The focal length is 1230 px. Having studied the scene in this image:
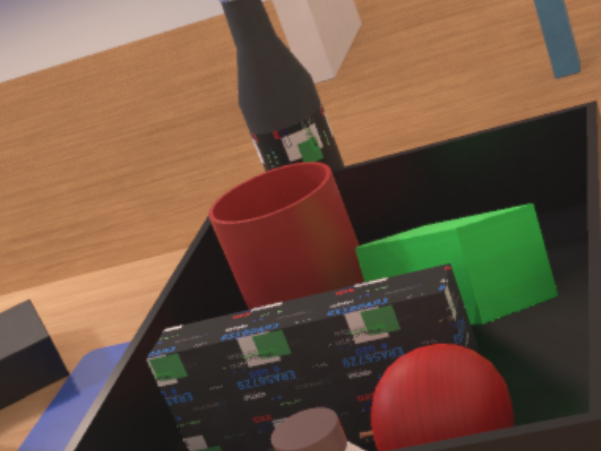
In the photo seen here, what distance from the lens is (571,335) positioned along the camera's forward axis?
2.420 ft

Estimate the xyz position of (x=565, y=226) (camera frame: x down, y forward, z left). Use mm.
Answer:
(0, 877, -191)

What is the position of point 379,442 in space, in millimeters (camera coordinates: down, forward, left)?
(110, 615, -40)

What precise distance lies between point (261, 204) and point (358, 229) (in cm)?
11.0

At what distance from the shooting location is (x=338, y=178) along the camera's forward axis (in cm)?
93.4

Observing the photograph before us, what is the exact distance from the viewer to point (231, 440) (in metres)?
0.728

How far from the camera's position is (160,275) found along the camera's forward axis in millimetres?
1083

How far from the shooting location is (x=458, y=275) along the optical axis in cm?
70.2

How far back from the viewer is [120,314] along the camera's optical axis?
40.66 inches

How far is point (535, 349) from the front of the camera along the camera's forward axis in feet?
2.421

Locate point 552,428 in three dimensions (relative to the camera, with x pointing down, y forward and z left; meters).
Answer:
(0.089, 0.530, -0.111)

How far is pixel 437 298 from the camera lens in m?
0.660

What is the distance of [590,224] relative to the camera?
0.698m
